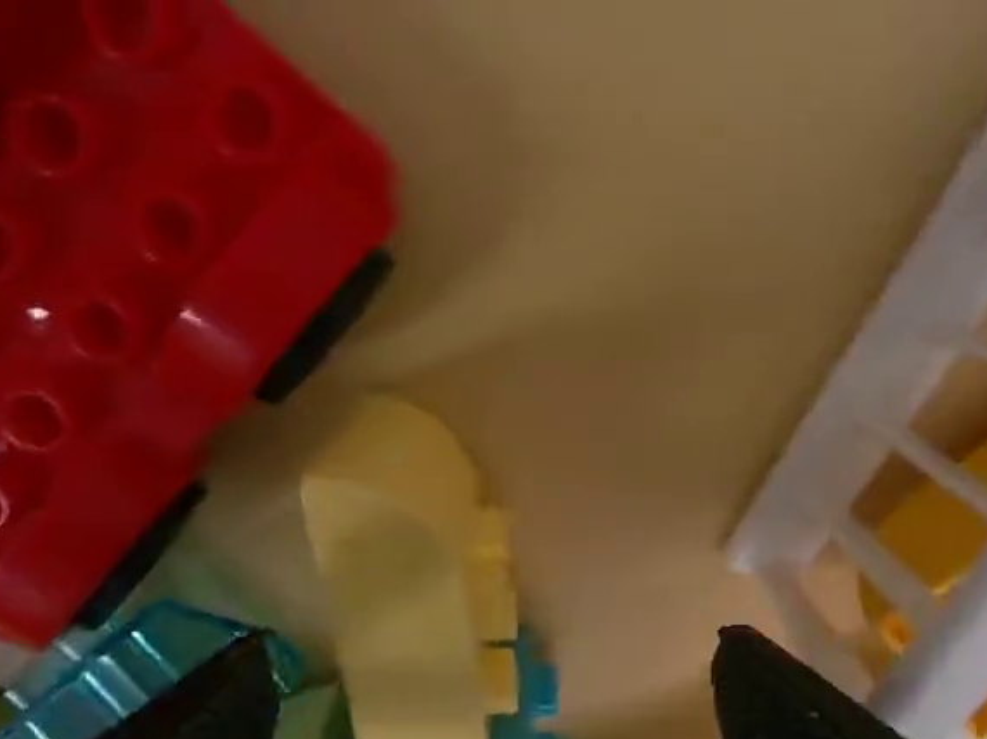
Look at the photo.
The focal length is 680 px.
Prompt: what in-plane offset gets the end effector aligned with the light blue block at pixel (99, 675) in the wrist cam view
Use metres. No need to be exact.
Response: left 0.07 meters, down 0.01 meters

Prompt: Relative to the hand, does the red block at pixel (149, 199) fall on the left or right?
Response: left

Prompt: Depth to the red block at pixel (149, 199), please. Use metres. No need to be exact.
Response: 0.08 meters

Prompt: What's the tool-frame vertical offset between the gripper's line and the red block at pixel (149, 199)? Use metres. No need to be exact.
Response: up 0.06 meters

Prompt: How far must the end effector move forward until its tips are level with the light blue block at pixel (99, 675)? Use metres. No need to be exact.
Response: 0.01 meters

